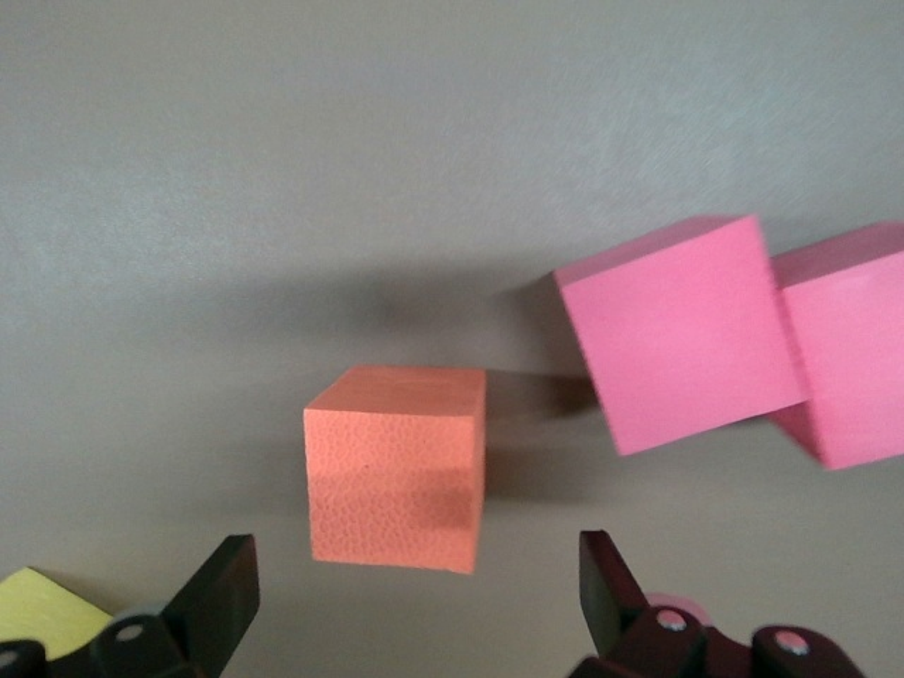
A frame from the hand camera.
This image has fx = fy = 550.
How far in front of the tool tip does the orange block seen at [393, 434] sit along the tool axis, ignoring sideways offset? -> 1.9 centimetres
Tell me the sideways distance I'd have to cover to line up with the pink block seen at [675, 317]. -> 7.5 centimetres to the right
